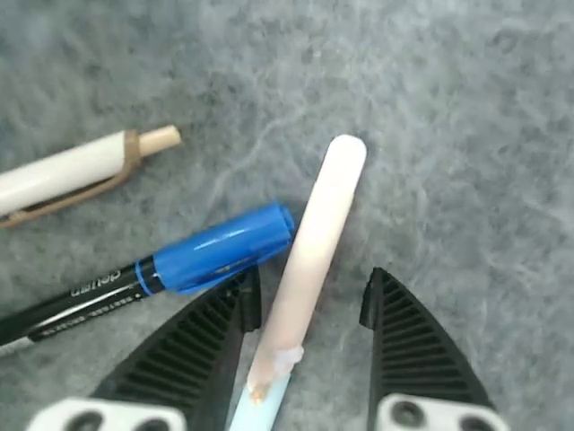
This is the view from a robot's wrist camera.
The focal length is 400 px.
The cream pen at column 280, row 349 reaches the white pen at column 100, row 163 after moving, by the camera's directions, 0.050m to the left, 0.055m up and 0.008m back.
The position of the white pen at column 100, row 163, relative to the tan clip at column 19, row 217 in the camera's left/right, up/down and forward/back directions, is 0.027m to the right, 0.015m up and 0.005m back.
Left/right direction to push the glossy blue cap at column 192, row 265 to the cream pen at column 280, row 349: right.
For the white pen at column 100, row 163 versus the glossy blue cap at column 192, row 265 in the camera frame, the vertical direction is up.
